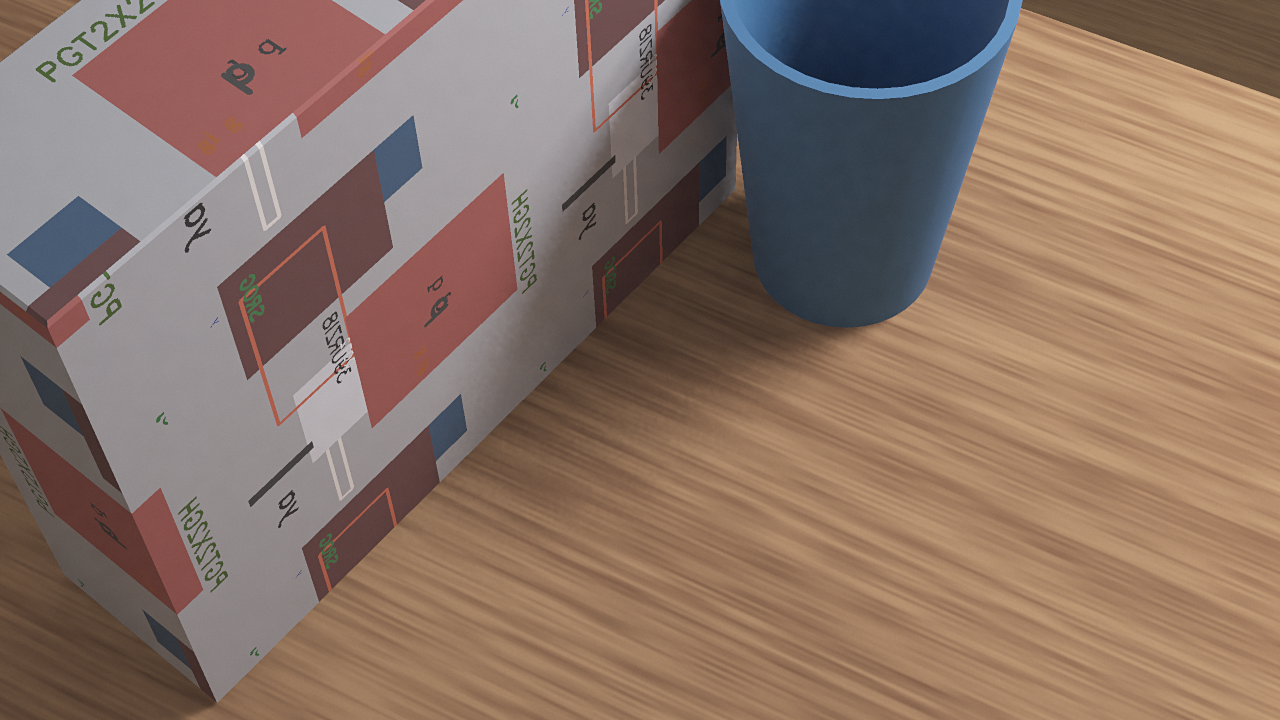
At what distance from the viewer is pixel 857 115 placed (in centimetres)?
46.8

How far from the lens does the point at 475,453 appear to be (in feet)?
1.76

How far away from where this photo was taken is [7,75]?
0.40 metres

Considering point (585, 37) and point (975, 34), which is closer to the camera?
point (585, 37)

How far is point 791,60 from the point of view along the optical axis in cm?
53.5

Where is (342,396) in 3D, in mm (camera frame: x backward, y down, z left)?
(-465, 8, 66)

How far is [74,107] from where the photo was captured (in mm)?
394

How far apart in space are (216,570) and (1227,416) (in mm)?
257

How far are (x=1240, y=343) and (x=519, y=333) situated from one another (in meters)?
0.19

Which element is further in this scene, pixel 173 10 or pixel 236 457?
pixel 236 457

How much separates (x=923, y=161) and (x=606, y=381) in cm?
10.8

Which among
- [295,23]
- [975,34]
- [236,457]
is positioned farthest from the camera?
[975,34]

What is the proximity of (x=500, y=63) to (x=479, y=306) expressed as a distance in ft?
0.24

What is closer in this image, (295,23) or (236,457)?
(295,23)

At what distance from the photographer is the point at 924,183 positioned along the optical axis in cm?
49.8

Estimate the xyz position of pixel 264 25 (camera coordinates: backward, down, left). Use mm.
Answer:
(-404, -65, 73)

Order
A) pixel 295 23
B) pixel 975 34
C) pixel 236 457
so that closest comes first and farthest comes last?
pixel 295 23 < pixel 236 457 < pixel 975 34

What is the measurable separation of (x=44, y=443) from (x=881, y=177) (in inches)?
7.80

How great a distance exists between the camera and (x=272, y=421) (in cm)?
44.6

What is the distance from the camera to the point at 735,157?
0.57 metres

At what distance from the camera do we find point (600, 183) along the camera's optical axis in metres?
0.51

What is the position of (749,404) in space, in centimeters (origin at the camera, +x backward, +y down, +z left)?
(-54.2, 1.2, -2.8)

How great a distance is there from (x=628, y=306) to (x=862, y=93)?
0.390 feet
